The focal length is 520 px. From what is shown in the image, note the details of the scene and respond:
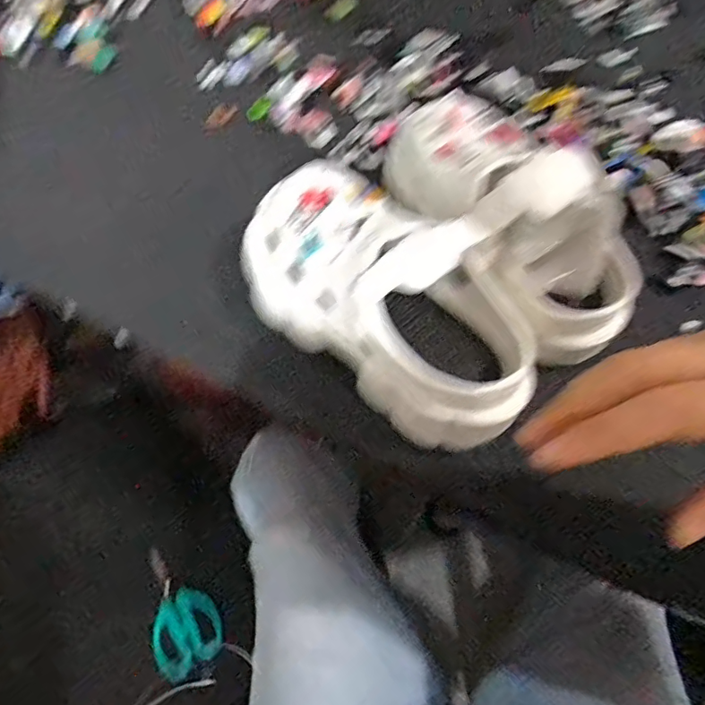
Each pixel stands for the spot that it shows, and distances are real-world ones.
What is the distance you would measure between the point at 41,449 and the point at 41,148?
45.5 centimetres

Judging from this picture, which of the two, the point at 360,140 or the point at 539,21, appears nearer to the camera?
the point at 360,140

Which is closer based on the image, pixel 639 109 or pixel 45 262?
pixel 639 109

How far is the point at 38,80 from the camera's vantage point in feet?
2.227

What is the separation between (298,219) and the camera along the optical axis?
0.409 metres

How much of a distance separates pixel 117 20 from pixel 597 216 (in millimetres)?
656

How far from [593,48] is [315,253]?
50.8 centimetres

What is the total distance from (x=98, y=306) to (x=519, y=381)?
726 millimetres

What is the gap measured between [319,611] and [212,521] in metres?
0.419

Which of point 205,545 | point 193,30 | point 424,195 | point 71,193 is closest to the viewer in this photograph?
point 424,195

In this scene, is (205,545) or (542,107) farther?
(205,545)

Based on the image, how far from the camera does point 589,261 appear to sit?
372mm

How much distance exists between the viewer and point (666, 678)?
481mm

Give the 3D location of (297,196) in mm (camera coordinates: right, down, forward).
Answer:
(-44, -124, 415)

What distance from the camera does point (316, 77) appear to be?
59.1cm

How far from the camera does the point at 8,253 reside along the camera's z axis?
790 millimetres

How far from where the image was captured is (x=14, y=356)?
80.8 centimetres

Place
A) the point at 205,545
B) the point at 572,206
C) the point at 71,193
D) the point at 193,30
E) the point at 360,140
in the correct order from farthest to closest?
the point at 205,545
the point at 71,193
the point at 193,30
the point at 360,140
the point at 572,206

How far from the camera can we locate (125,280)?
83.3cm

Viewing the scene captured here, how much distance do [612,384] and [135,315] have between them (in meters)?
0.789

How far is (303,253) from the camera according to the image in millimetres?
396

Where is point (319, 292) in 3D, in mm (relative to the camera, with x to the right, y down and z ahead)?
(-25, -44, 384)

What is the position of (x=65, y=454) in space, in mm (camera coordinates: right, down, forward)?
(-469, 167, 819)
